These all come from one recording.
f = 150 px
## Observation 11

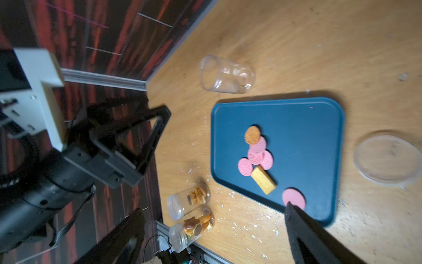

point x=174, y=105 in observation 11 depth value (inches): 24.3
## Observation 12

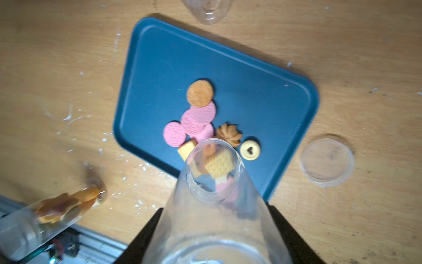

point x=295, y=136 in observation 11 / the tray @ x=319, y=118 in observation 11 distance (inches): 1.9
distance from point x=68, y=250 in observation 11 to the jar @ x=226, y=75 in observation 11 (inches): 34.3
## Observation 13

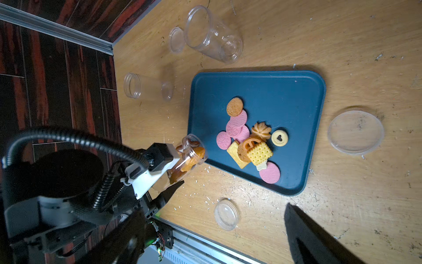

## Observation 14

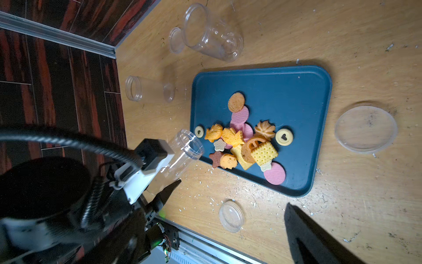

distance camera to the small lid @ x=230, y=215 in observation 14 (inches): 14.8
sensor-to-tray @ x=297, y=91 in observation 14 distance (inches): 10.4
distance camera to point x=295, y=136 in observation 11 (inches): 11.3
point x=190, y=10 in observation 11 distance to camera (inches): 18.1
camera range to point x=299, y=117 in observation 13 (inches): 10.7
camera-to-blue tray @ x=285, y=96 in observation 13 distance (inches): 11.2
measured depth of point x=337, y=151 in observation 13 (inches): 9.7
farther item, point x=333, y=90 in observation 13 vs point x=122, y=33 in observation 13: point x=122, y=33 in observation 13
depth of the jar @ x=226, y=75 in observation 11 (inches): 11.4
